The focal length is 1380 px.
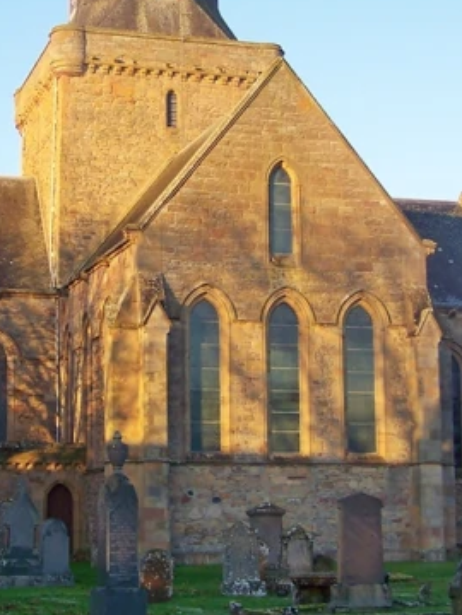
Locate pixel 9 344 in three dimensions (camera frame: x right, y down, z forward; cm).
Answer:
(-646, 108, 3985)

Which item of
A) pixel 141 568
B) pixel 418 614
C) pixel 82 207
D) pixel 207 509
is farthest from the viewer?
pixel 82 207

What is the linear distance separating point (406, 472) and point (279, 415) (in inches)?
139

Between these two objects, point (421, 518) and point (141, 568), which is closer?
point (141, 568)

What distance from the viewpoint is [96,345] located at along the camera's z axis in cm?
3588

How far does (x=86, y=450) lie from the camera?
119 feet

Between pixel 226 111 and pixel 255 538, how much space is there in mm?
22004

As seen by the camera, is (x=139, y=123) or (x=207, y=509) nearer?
(x=207, y=509)

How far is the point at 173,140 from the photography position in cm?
4287

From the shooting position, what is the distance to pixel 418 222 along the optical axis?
43621 millimetres

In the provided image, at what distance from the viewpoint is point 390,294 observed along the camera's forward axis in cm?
3497

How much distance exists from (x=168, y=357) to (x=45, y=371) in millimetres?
8587

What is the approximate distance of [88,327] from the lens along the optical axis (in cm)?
3688

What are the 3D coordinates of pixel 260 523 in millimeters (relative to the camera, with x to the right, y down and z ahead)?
(579, 4233, 27118)

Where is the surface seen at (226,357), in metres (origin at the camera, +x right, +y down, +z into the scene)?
(-0.11, 1.22, 33.32)

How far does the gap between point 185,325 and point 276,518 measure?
7.33 meters

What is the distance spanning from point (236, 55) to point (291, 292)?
39.6 ft

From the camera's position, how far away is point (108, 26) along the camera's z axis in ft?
143

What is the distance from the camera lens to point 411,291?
115 feet

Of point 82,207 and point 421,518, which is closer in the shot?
point 421,518

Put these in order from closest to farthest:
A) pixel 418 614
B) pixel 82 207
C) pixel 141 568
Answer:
pixel 418 614, pixel 141 568, pixel 82 207

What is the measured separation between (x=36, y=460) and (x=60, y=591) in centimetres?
1101

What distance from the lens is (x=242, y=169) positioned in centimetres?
3396
